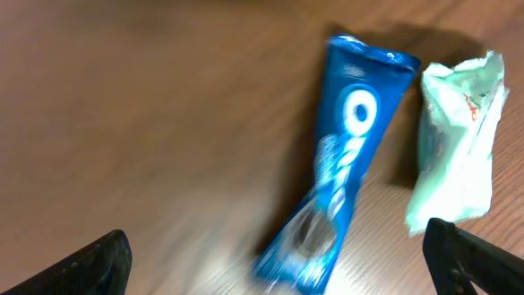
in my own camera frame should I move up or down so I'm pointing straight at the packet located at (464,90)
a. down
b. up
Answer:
b
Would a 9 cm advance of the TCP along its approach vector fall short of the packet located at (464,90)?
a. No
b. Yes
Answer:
b
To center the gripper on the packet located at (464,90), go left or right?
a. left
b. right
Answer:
b
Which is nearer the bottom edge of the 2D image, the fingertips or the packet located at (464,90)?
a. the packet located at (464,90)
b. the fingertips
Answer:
b
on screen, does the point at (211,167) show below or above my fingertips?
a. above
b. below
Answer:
a
